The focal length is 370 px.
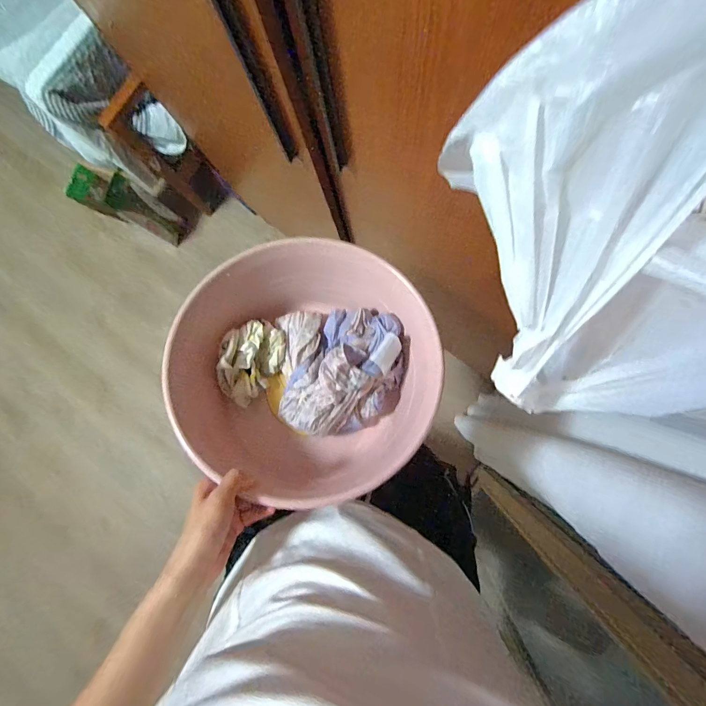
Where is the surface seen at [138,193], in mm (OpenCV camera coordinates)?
(-749, -559, 1304)

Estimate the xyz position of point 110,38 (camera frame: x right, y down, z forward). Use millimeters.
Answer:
(-579, -751, 890)

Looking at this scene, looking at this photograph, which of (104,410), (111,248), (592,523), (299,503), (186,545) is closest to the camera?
(186,545)

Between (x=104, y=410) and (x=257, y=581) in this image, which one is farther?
(x=104, y=410)

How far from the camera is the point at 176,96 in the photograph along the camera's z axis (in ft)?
3.616

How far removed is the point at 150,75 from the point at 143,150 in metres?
0.211

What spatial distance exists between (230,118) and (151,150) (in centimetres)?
28.6

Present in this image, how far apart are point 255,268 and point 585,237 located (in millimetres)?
488

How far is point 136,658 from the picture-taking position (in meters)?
0.332

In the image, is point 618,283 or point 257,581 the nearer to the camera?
point 618,283

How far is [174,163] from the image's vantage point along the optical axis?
49.11 inches

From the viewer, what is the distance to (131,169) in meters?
1.179

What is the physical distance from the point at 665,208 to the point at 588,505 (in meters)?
0.650

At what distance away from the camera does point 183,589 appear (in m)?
0.353

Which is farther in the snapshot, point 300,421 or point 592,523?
point 592,523

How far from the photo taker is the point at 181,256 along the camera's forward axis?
162.6 centimetres

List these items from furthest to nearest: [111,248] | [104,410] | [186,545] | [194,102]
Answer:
[104,410] > [111,248] > [194,102] > [186,545]

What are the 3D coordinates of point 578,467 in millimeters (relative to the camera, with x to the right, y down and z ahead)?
(381, 194, 629)

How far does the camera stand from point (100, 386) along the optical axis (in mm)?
1884

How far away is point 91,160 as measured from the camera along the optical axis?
113.1 cm

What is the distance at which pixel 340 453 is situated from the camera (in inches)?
22.08

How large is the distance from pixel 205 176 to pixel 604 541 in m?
1.525

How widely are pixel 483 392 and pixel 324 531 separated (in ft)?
3.458
